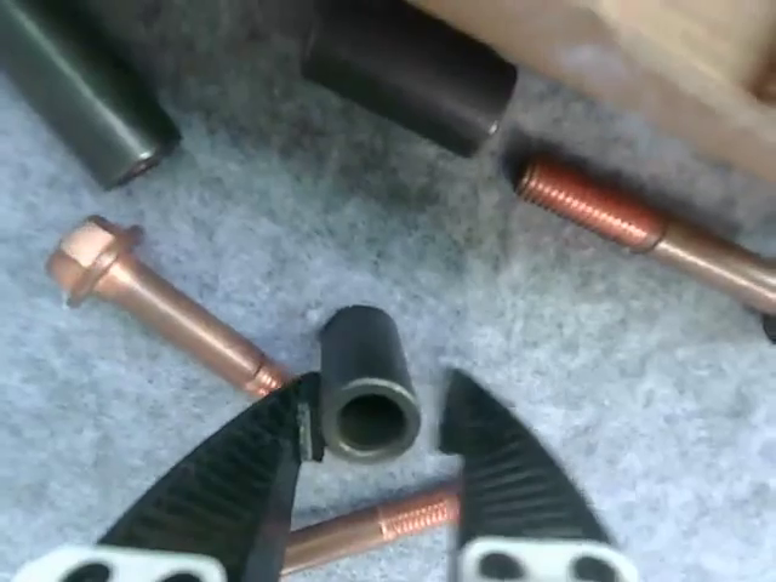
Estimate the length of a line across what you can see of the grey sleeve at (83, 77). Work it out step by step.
Real span ≈ 1.8 cm
Endpoints: (38, 114), (115, 51)
Apparent span = sqrt((115 - 38)^2 + (114 - 51)^2) = 99 px
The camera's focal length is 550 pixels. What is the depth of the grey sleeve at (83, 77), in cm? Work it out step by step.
Distance from the camera = focal length * real span / apparent span = 550 * 1.8 / 99 = 10.0 cm
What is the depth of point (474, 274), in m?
0.125
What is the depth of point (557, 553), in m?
0.078
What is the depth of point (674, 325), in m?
0.127
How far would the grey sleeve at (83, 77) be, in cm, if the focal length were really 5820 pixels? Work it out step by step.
Distance from the camera = focal length * real span / apparent span = 5820 * 1.8 / 99 = 105.8 cm
